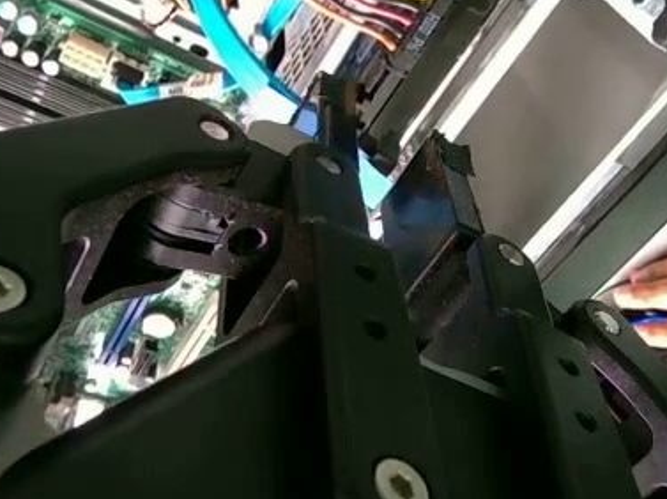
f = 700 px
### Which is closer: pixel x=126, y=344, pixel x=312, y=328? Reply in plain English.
Between pixel x=312, y=328 and pixel x=126, y=344, the nearer to the camera turns out to be pixel x=312, y=328.

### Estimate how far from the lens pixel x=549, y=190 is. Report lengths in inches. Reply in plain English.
Measured from the camera, pixel x=549, y=190 is 9.3 inches away.

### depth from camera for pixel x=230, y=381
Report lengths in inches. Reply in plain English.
Pixel x=230, y=381 sits 3.0 inches from the camera.

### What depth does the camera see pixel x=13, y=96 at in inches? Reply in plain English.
The camera sees pixel x=13, y=96 at a depth of 12.8 inches.

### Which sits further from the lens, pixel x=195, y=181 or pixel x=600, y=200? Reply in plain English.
Looking at pixel x=600, y=200 and pixel x=195, y=181, the one further back is pixel x=600, y=200.

